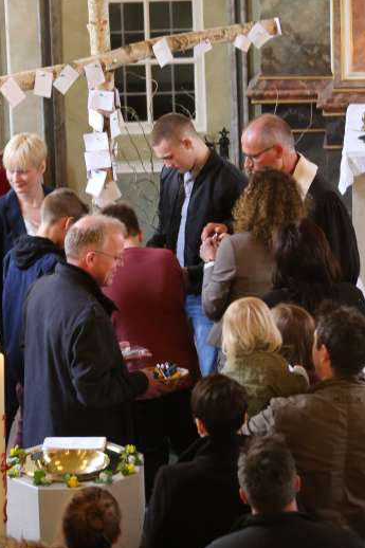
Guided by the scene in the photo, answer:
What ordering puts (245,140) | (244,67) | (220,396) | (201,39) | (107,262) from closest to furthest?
1. (220,396)
2. (107,262)
3. (245,140)
4. (201,39)
5. (244,67)

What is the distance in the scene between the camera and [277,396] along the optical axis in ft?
15.7

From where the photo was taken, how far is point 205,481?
4.23 meters

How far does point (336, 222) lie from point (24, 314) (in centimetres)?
144

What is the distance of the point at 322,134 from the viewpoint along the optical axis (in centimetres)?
1085

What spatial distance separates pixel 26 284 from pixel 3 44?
6602mm

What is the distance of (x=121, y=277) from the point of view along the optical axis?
615 centimetres

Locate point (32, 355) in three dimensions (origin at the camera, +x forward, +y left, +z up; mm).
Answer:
(5468, 528, -289)

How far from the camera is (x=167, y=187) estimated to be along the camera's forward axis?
285 inches

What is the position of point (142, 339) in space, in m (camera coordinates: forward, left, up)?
(6.20, 0.16, -0.26)

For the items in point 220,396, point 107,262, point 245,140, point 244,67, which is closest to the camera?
point 220,396

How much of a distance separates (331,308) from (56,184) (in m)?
7.03

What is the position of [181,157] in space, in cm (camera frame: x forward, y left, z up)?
(693, 0, 52)

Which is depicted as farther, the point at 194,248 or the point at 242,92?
the point at 242,92

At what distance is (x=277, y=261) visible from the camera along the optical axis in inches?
226

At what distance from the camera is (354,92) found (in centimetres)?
1058

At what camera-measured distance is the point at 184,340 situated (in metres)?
6.26

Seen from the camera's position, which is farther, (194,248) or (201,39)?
(201,39)

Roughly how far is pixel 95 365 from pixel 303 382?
0.77 meters

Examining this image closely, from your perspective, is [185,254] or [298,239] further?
[185,254]

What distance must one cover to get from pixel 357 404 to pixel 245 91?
22.5 feet

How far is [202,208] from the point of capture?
273 inches

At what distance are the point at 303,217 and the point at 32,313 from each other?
3.57 ft
